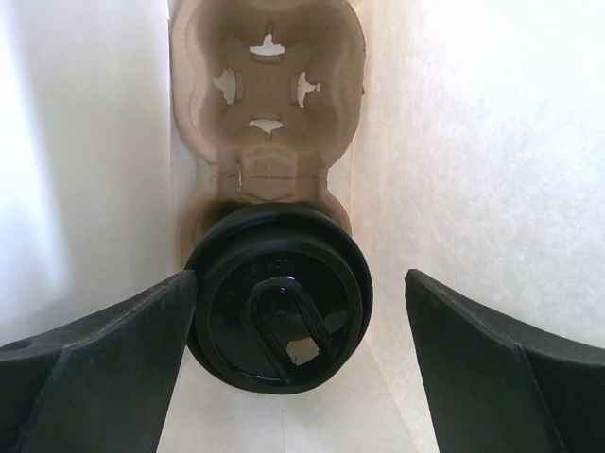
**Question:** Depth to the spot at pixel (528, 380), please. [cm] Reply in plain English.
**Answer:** The z-distance from the camera to the spot at pixel (528, 380) is 6.7 centimetres.

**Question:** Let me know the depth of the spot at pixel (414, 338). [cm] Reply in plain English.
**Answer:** The distance between the lens and the spot at pixel (414, 338) is 13.6 centimetres.

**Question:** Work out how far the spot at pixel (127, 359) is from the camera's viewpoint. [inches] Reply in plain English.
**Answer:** The spot at pixel (127, 359) lies at roughly 3.6 inches from the camera.

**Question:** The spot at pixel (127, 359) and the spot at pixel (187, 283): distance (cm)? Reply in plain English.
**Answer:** The spot at pixel (127, 359) and the spot at pixel (187, 283) are 4.7 centimetres apart.

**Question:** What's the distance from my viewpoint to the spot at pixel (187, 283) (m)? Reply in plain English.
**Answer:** From the lens, the spot at pixel (187, 283) is about 0.137 metres away.

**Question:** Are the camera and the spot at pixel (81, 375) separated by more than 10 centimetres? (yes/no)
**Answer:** no

